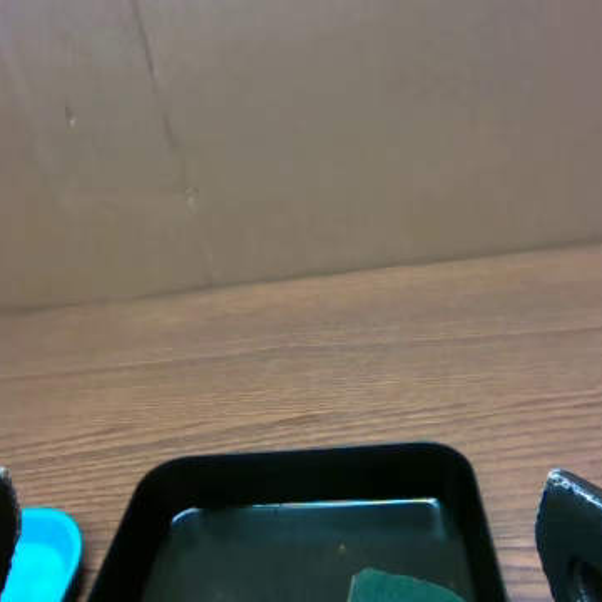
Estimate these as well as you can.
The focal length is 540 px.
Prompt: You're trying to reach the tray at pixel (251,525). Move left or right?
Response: left

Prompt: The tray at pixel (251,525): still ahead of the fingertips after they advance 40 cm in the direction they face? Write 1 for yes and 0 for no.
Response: 0

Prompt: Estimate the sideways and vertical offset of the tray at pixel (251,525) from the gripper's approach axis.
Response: 1.4 cm to the left, 18.5 cm down

